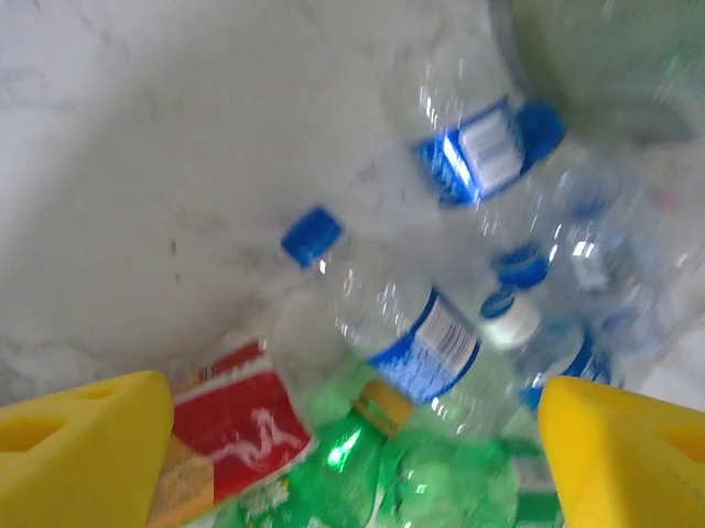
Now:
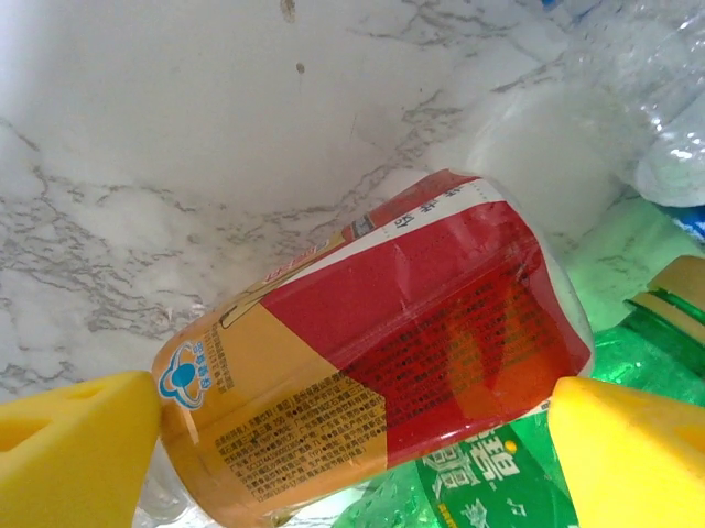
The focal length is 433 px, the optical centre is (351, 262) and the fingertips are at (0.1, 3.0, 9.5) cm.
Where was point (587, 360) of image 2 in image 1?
[308, 442]
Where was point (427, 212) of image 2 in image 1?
[240, 371]
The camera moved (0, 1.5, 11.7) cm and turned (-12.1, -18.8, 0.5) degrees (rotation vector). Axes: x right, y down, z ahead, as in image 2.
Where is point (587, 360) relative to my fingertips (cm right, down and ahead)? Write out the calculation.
Same point in image 1: (308, 442)
Lens distortion: small
With the camera's turn undone = (308, 442) rotated by (12.1, 18.8, -0.5) degrees = (452, 344)
Disparity in x = 452 - 587 = -135 px
Pixels from centre = 452 - 351 = 101 px
Depth = (focal length × move right - pixels from centre × move ahead) / disparity = (433 × 0 - 101 × 11.7) / (-135) = (0 - 1181.7) / (-135) = -1181.7 / (-135) = 8.8 cm
Right of the camera = (x - centre x) × depth / focal length = (587 - 351) × 8.8 / 433 = 4.8 cm
Down from the camera = (y - centre y) × depth / focal length = (360 - 262) × 8.8 / 433 = 2.0 cm
Offset = (right, down, depth) - fingertips = (4.8, 2.0, 8.8) - (0.1, 3.0, 9.5) = (4.7, -1.0, -0.7) cm
Would the fingertips close on that exact spot? maybe
